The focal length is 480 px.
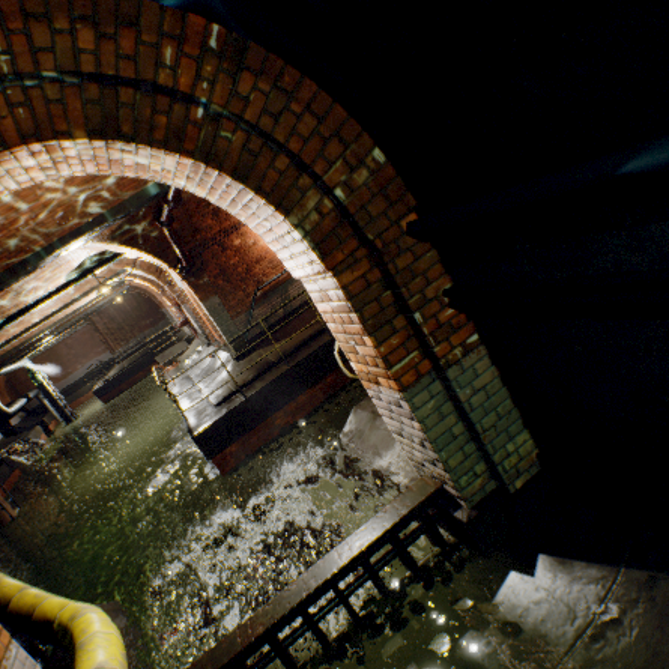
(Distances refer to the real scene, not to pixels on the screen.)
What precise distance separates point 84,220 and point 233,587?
5573mm

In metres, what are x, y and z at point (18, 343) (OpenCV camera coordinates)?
(-13.50, 0.38, 19.09)

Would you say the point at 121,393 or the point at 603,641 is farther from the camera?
the point at 121,393

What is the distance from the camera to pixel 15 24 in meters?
2.28

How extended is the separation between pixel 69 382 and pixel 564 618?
153 ft

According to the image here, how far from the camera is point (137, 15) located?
2496 mm

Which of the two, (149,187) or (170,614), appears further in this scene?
(149,187)

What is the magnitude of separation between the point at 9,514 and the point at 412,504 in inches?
773

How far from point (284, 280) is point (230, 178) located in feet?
34.6

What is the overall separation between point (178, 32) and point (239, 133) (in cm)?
58

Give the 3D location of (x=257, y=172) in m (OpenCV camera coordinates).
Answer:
(-0.48, -0.98, 2.94)

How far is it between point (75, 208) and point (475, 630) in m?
6.75

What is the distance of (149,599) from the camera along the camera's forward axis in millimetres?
5447

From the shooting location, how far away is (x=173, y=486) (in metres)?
23.0

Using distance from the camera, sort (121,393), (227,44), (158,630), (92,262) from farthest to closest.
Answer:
(121,393), (92,262), (158,630), (227,44)

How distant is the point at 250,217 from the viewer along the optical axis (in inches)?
135

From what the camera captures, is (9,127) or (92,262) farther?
(92,262)

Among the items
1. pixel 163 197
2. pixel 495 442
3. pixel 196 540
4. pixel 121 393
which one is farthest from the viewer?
pixel 121 393

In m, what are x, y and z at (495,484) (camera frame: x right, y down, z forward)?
(1.21, 1.16, 3.80)

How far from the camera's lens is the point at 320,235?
312cm

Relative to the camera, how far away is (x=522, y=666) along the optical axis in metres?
2.96

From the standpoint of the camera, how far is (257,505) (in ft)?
36.2

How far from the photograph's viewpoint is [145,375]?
33.1 meters
